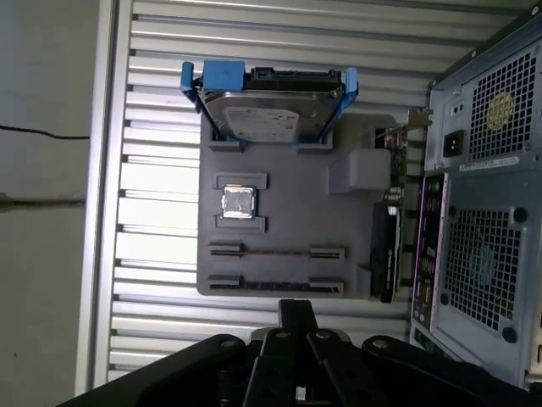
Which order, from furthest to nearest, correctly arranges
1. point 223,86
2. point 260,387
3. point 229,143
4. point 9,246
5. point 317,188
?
point 9,246 → point 317,188 → point 229,143 → point 223,86 → point 260,387

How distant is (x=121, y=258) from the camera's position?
378 mm

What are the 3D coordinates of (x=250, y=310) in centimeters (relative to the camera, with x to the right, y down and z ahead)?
(-2.4, 11.7, 37.7)

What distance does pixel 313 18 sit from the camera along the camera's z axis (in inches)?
14.79

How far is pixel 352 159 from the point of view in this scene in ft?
0.775

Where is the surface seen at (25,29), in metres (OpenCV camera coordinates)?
(-0.873, -0.631, 1.178)

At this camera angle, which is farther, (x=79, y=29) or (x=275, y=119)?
(x=79, y=29)

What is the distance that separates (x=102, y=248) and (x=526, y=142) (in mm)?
415

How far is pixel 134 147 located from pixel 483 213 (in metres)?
0.350

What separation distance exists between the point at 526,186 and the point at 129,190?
36.8 cm

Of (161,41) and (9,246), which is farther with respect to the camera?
(9,246)

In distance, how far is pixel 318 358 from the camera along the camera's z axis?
97 millimetres

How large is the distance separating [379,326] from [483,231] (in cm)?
16.7

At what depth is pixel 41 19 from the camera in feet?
3.858

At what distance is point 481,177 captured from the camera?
27.0cm

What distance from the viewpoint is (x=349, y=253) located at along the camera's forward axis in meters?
0.373

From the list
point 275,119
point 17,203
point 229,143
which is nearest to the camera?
point 275,119

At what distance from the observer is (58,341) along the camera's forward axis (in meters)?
1.184

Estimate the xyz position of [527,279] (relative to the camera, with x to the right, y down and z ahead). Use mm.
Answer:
(167, 47, 216)

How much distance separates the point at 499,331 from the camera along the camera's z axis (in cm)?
23.6

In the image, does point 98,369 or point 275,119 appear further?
point 98,369

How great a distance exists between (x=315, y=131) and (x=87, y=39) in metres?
1.228

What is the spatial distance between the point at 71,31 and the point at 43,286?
909 mm
